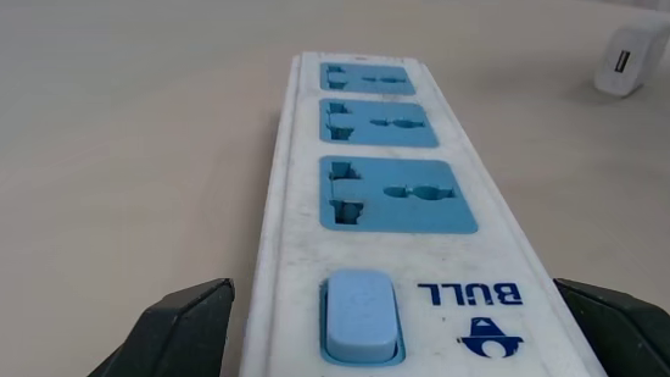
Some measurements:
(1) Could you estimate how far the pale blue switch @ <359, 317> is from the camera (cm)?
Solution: 7.5 centimeters
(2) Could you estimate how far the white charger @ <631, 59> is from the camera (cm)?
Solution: 25.9 centimeters
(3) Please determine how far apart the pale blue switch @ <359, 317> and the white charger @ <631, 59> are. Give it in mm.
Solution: 269 millimeters
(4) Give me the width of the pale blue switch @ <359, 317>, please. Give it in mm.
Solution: 11 millimeters
